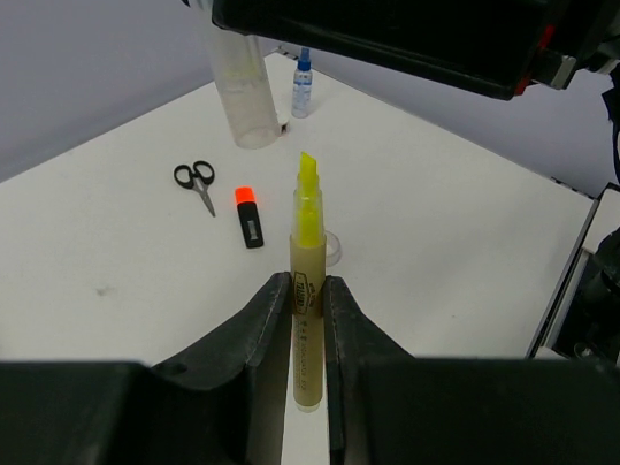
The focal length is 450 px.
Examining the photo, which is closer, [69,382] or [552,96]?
[69,382]

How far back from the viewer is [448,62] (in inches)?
4.34

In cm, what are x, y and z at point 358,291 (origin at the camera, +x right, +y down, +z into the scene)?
(6.1, 7.4, 56.5)

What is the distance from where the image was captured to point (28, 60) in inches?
24.29

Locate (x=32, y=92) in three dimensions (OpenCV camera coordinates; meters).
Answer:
(-0.394, -0.199, 0.647)

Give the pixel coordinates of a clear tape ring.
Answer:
(338, 248)

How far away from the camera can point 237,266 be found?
57.6 centimetres

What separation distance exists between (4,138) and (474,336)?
2.281 ft

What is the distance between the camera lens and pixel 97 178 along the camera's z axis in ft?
2.16

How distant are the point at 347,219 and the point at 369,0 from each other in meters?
0.56

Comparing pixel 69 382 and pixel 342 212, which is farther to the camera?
pixel 342 212

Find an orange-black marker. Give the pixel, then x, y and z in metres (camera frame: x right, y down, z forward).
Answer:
(250, 216), at (-0.081, -0.021, 0.616)

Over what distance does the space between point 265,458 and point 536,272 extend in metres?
0.62

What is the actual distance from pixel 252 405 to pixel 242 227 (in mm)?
543

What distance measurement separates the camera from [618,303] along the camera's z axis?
519 millimetres

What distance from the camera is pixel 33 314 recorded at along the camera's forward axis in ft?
1.65

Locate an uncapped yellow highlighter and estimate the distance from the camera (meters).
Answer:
(305, 252), 0.132 meters

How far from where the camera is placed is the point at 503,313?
56.1 cm

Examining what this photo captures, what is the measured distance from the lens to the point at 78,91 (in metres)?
0.70

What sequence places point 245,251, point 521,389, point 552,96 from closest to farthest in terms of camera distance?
point 521,389 < point 245,251 < point 552,96
